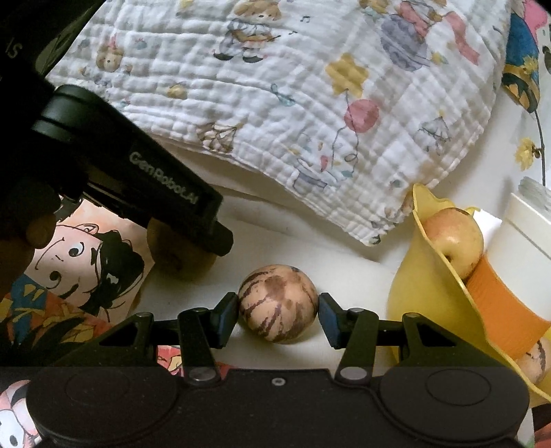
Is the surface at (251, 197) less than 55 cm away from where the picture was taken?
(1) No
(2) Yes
(2) Yes
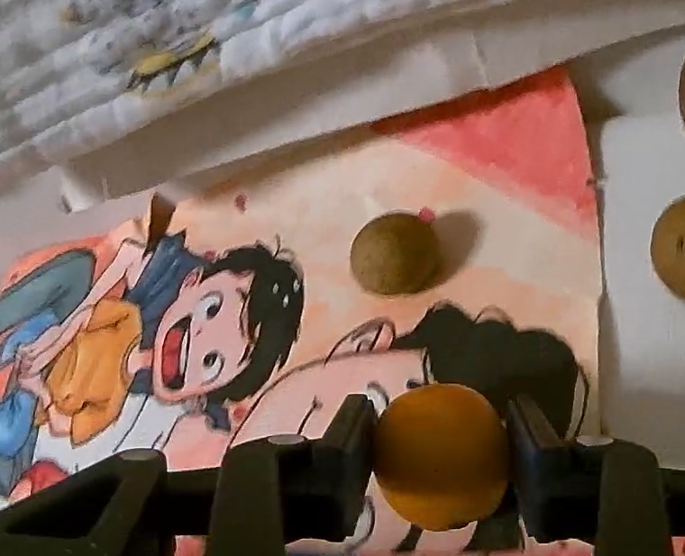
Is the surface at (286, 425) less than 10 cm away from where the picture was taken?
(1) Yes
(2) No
(2) No
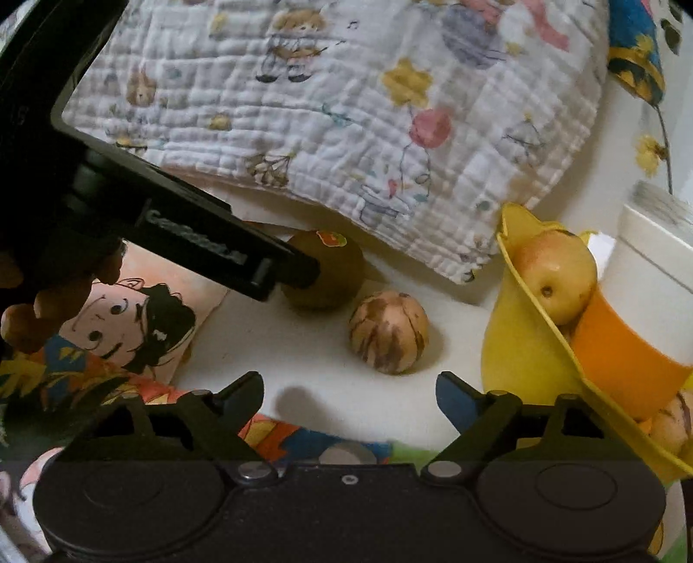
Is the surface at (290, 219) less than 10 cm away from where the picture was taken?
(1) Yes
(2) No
(2) No
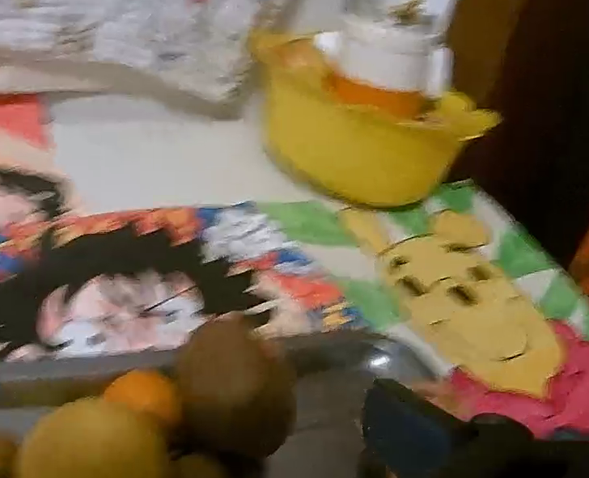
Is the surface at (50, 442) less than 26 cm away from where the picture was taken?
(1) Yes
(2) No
(1) Yes
